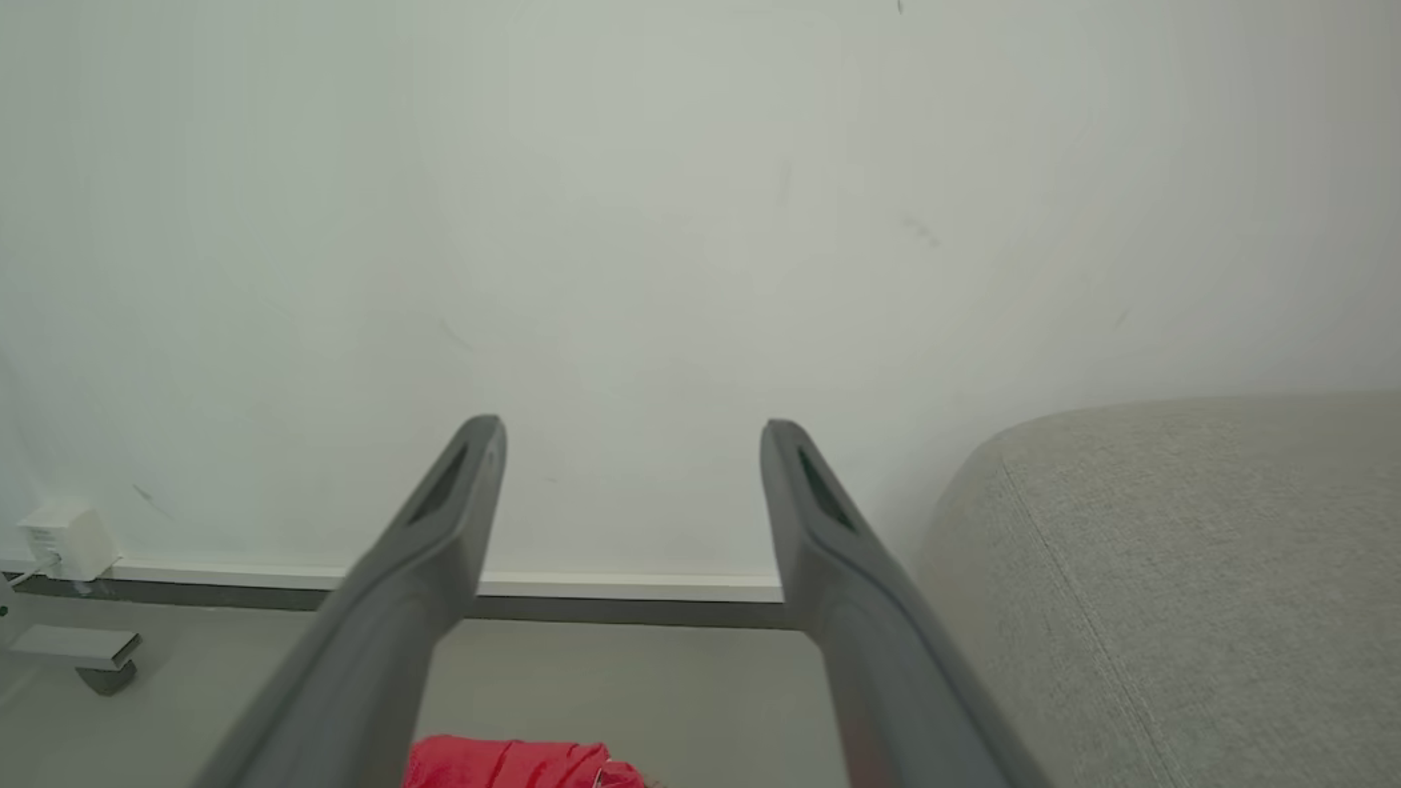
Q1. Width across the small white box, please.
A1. I'd say 10.0 cm.

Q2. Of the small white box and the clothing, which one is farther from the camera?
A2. The small white box, it's more distant.

